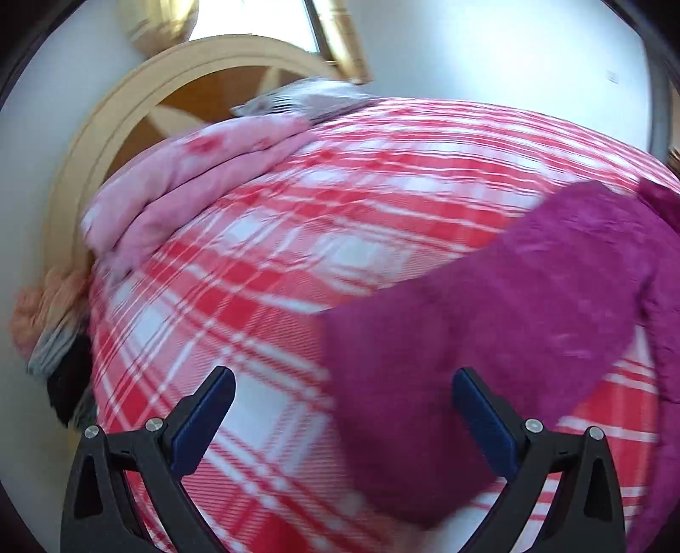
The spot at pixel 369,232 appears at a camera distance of 25.1 centimetres.
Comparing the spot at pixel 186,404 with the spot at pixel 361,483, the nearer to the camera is the spot at pixel 186,404.
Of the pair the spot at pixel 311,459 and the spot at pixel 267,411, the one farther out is the spot at pixel 267,411.
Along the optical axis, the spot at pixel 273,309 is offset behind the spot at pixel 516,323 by 5.8 centimetres.
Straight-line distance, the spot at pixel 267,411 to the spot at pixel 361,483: 6.9 centimetres.
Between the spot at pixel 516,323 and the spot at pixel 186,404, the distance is 17.9 centimetres.
